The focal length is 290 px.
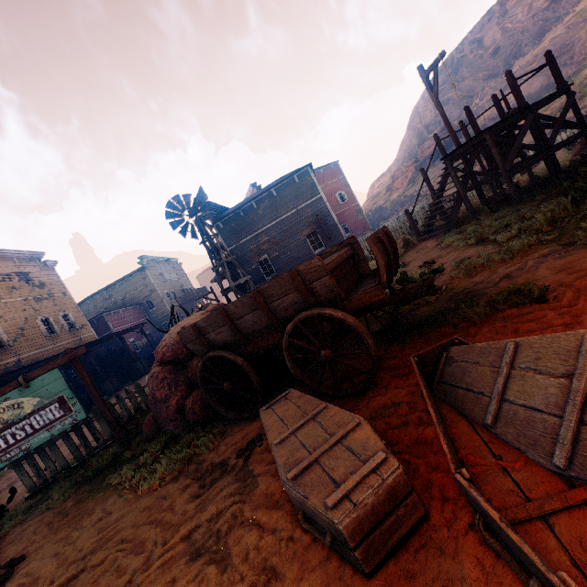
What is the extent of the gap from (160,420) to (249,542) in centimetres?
407

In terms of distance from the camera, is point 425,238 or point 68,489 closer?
point 68,489

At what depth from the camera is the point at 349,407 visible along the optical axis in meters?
3.23

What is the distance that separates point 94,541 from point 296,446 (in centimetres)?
286

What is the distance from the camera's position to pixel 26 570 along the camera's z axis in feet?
11.1

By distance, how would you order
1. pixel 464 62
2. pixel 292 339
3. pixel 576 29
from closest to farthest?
pixel 292 339
pixel 576 29
pixel 464 62

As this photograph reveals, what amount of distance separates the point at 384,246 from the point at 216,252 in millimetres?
14388

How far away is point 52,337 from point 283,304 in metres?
25.7

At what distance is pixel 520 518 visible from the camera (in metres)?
1.45

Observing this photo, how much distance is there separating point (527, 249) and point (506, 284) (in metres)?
1.46

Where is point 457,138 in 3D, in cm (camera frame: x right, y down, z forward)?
(566, -534, 1015)

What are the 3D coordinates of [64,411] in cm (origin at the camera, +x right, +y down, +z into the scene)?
(-445, 229, 571)

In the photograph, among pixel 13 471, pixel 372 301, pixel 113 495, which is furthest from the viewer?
pixel 13 471

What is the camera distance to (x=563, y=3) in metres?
43.9

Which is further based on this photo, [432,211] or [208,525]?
[432,211]

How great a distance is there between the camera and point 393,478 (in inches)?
64.8

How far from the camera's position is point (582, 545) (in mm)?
1261

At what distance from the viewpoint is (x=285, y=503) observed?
235 cm

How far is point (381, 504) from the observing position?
1.61m

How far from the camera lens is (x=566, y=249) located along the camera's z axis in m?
4.16

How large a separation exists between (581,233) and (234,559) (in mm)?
5657

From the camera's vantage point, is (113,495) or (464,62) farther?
(464,62)

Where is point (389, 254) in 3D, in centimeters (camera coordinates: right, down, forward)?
(111, -45, 339)
